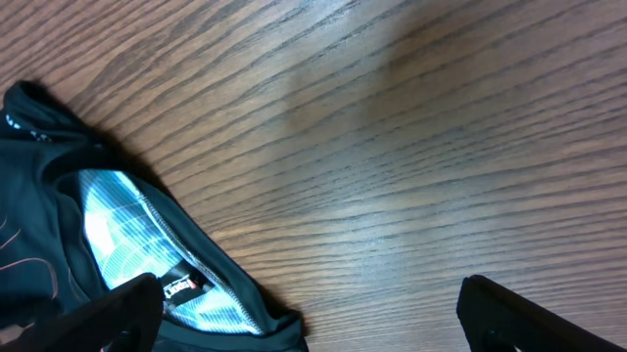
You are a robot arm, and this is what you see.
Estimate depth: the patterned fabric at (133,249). 21.2 centimetres.
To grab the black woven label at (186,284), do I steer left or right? Left.
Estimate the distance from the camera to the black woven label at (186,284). 21.7 centimetres.
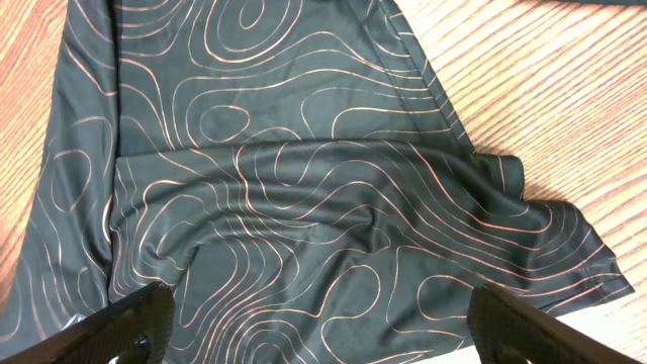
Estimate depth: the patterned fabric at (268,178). 26.5 centimetres.
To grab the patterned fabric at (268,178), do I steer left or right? Left.
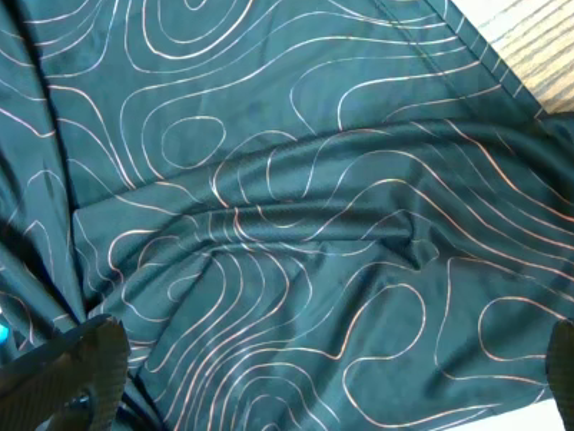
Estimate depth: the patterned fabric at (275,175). 26.3 centimetres.
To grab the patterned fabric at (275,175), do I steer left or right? Left.
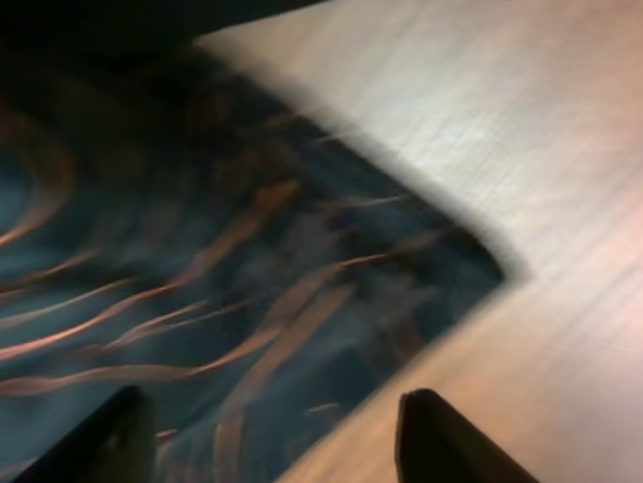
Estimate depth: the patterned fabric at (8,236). 13.7 centimetres.
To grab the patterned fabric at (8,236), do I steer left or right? Left.
